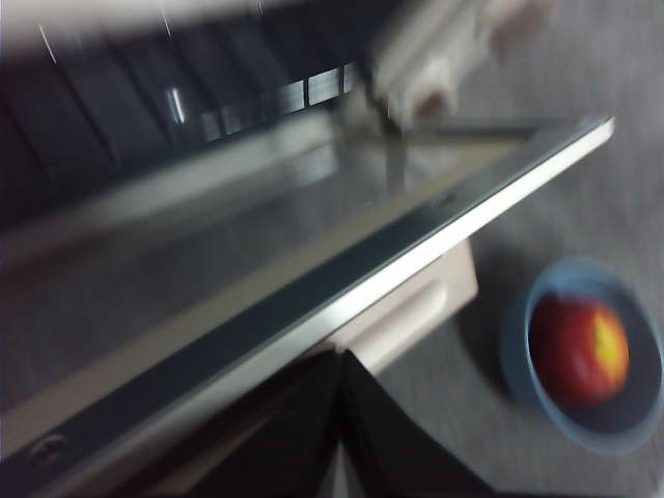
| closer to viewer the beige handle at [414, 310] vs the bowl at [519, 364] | the beige handle |
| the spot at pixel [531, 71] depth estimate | 18.0 inches |
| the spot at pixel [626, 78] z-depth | 20.2 inches |
